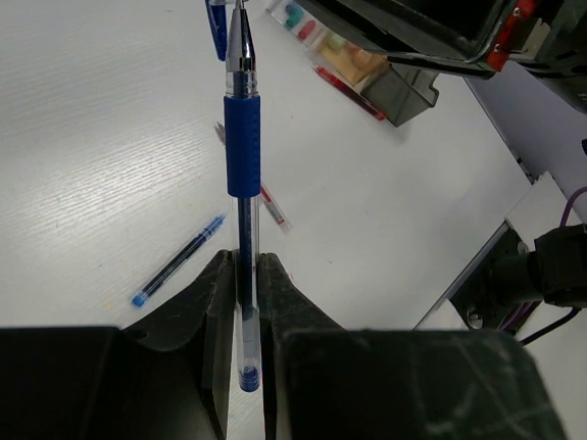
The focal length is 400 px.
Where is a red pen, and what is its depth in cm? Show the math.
Location: (323, 71)
Opposite edges: (314, 65), (384, 119)
Span in the image = sqrt((384 - 314)^2 + (119 - 65)^2) = 88 px
Physical span ≈ 12.0 cm
Distance = focal length * physical span / span in the image = 400 * 12.0 / 88 = 54.5 cm
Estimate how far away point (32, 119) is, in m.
0.34
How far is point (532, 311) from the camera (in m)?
0.57
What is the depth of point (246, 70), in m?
0.11
